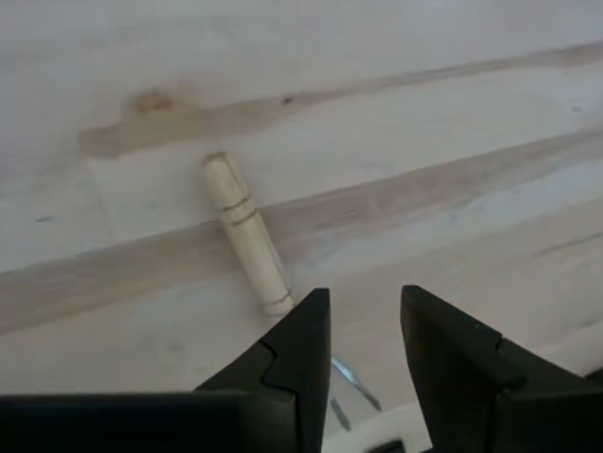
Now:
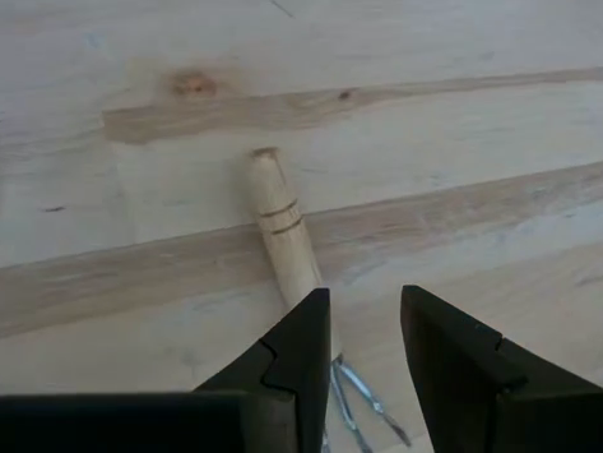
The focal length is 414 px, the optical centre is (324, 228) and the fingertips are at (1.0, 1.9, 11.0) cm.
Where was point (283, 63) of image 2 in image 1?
[229, 78]
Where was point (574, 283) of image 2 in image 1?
[530, 255]
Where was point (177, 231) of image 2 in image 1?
[151, 231]
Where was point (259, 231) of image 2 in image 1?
[221, 225]
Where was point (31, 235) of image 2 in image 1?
[22, 243]
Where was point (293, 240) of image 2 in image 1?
[250, 230]
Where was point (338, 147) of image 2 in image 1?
[286, 146]
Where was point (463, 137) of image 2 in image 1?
[403, 128]
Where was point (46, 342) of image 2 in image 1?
[43, 337]
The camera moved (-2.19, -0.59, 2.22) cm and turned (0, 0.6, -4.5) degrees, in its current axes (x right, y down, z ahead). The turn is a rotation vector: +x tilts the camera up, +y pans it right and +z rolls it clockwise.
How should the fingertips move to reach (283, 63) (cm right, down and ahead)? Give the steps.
In image 1: (229, 78)
Lens distortion: small
With the camera's turn undone = (229, 78) rotated by (0, -0.6, 4.5) degrees = (237, 70)
Parallax in x = 237 - 283 = -46 px
Pixels from centre = 237 - 324 = -87 px
Depth = (focal length * move right - pixels from centre * move ahead) / parallax = (414 * (-2.19) - (-87) * 2.22) / (-46) = (-906.66 - (-193.14)) / (-46) = -713.52 / (-46) = 15.5 cm
Right of the camera = (x - centre x) * depth / focal length = (283 - 324) * 15.5 / 414 = -1.5 cm
Down from the camera = (y - centre y) * depth / focal length = (63 - 228) * 15.5 / 414 = -6.2 cm
Offset = (right, down, depth) - fingertips = (-1.5, -6.2, 15.5) - (1.0, 1.9, 11.0) = (-2.5, -8.1, 4.5) cm
Would closing now pinch that exact spot? no
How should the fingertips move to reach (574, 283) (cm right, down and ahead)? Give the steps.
In image 1: (530, 255)
Lens distortion: small
With the camera's turn undone = (530, 255) rotated by (0, -0.6, 4.5) degrees = (522, 271)
Parallax in x = 522 - 574 = -52 px
Pixels from centre = 522 - 324 = 198 px
Depth = (focal length * move right - pixels from centre * move ahead) / parallax = (414 * (-2.19) - 198 * 2.22) / (-52) = (-906.66 - 439.56) / (-52) = -1346.22 / (-52) = 25.9 cm
Right of the camera = (x - centre x) * depth / focal length = (574 - 324) * 25.9 / 414 = 15.6 cm
Down from the camera = (y - centre y) * depth / focal length = (283 - 228) * 25.9 / 414 = 3.4 cm
Offset = (right, down, depth) - fingertips = (15.6, 3.4, 25.9) - (1.0, 1.9, 11.0) = (14.6, 1.5, 14.9) cm
Would closing now pinch that exact spot? no
